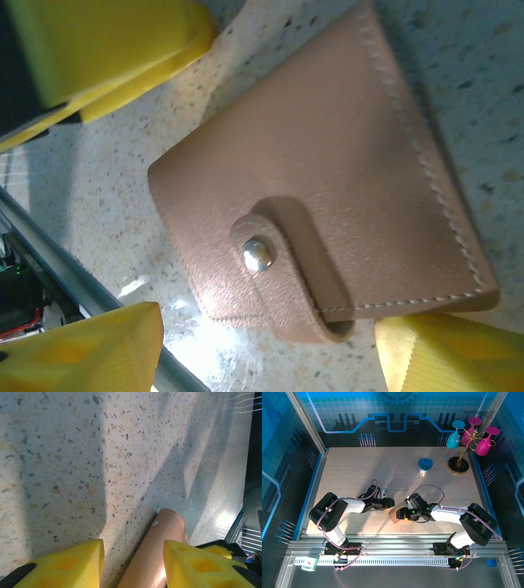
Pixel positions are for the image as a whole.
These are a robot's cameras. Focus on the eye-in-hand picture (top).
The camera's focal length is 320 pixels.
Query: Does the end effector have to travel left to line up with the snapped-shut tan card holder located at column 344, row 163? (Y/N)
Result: N
